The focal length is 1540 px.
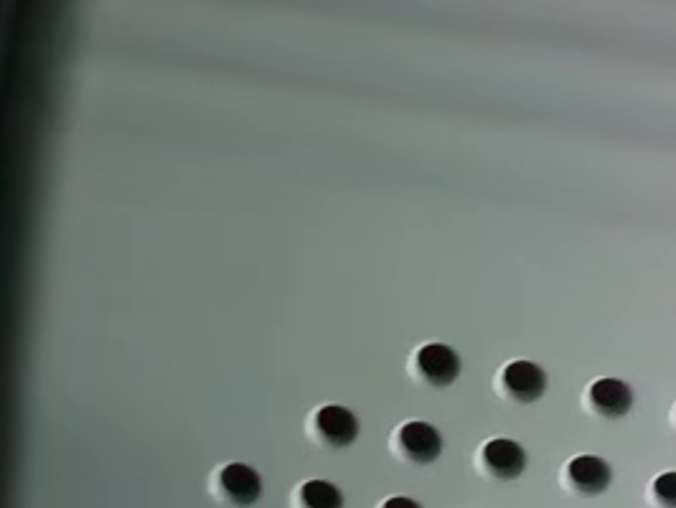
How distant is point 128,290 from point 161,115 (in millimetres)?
20

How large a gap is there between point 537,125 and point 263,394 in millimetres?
43

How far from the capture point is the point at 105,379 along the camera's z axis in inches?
6.94

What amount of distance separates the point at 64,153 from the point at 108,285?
1.6 cm

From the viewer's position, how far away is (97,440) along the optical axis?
0.587ft

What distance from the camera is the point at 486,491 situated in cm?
17.9

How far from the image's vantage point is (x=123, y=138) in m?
0.169

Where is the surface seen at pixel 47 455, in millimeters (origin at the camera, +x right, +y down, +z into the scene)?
(-34, 24, 180)

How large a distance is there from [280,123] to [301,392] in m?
0.031

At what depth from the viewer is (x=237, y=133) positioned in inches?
6.65

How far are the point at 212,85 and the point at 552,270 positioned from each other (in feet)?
0.138

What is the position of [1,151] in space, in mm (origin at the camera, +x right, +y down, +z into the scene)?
(-38, -12, 173)

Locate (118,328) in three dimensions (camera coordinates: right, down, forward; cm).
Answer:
(-2.5, 0.8, 17.4)

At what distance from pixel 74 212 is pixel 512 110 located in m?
0.049

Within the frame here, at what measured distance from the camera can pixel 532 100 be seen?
0.170m

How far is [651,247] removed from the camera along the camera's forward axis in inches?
6.67

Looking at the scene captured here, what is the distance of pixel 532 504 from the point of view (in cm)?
17.9

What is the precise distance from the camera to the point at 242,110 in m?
0.169
